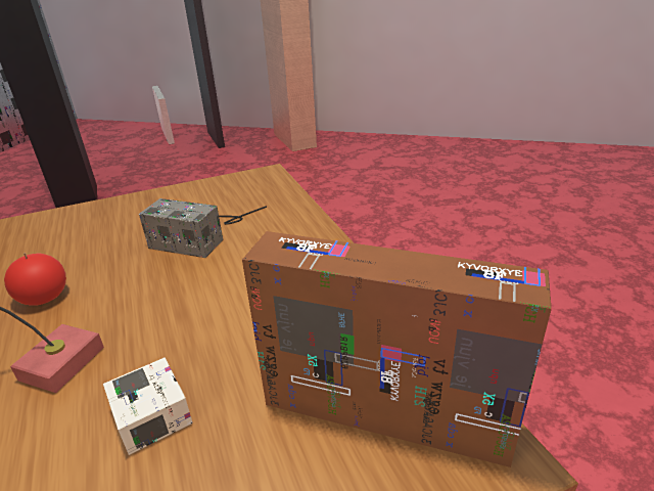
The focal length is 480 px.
I want the depth gap: how far behind the surface at [456, 324] is the box at pixel [182, 227] (m)? No need to be exact. Format: JSON
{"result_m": 0.4}
The surface at [124, 302] or the surface at [439, 193], which one's closer? Format: JSON
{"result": "surface at [124, 302]"}
distance from the surface at [439, 193] to the box at pixel [182, 227] (m)? No need to be exact. Format: JSON
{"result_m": 1.9}
Identify the one closer to the camera: the surface at [545, 210] or the surface at [509, 428]. Format: JSON
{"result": "surface at [509, 428]"}
depth of the surface at [390, 186]
(Unit: m) No need to be exact. Format: JSON
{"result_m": 2.7}
what is distance of the surface at [424, 197] to the camera
(Unit: m) No need to be exact. Format: JSON
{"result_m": 2.5}
